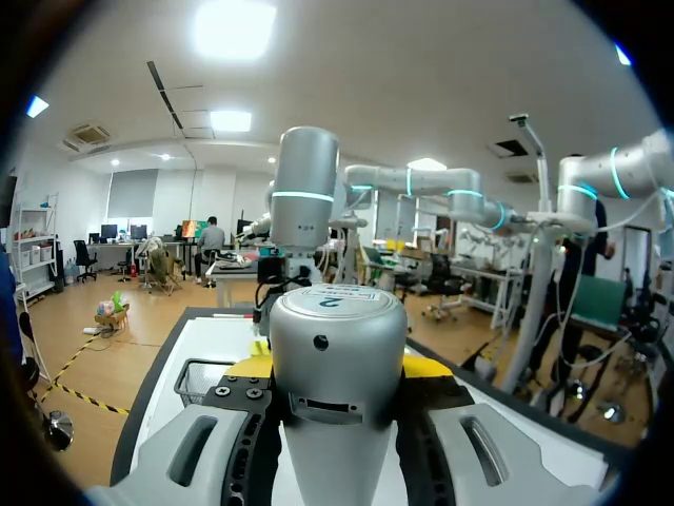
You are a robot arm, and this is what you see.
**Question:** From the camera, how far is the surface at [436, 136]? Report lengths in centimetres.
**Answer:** 269.6 centimetres.

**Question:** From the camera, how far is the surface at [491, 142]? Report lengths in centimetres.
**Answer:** 237.9 centimetres.

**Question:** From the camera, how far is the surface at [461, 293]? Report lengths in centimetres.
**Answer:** 308.4 centimetres.

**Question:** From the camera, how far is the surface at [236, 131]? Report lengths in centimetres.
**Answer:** 284.8 centimetres.

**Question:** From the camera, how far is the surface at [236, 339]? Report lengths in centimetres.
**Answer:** 49.8 centimetres.

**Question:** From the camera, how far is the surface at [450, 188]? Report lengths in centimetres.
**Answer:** 66.7 centimetres.

